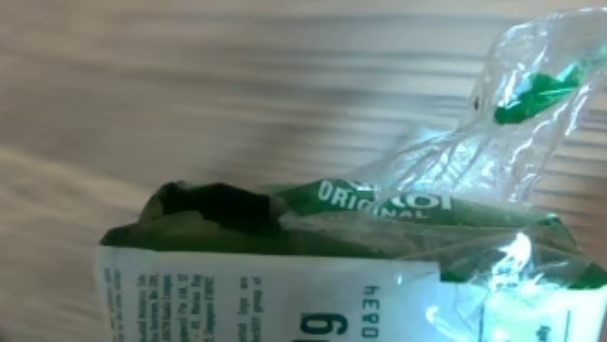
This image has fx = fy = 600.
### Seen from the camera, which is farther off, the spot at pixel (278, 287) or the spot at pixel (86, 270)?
the spot at pixel (86, 270)

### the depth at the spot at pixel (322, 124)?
9.3 inches

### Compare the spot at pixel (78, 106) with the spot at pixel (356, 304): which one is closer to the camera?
the spot at pixel (356, 304)

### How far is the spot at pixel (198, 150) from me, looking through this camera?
9.3 inches

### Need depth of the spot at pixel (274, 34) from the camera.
9.2 inches

